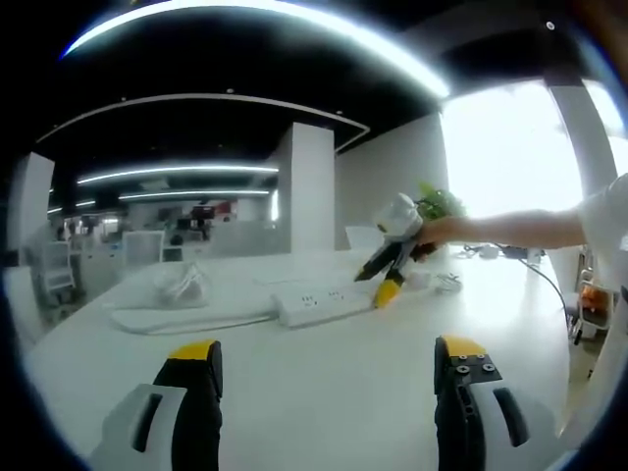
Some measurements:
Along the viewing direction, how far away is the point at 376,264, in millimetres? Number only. 430
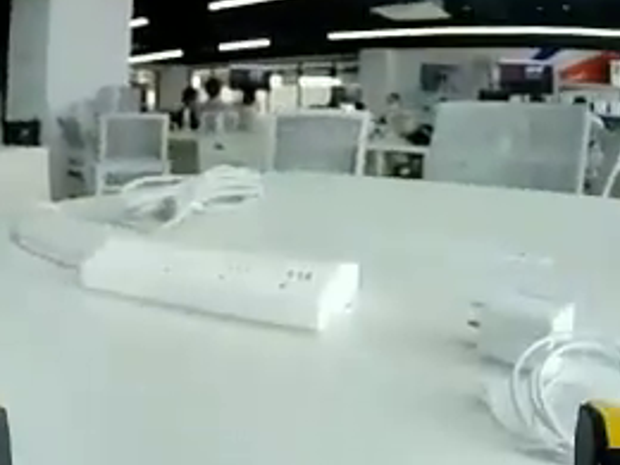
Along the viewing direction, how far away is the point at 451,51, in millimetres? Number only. 4223
